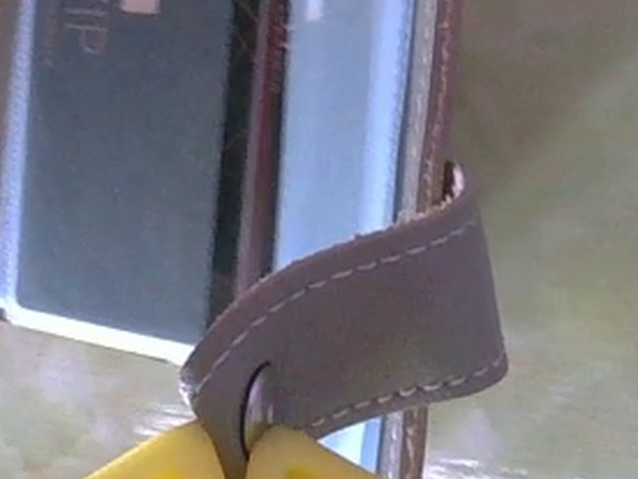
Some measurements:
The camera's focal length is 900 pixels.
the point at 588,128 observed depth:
17.1 cm
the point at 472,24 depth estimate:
17.5 cm
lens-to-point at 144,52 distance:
18.7 cm
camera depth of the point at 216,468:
8.4 cm
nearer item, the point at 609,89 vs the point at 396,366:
the point at 396,366
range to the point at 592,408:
17.8 cm
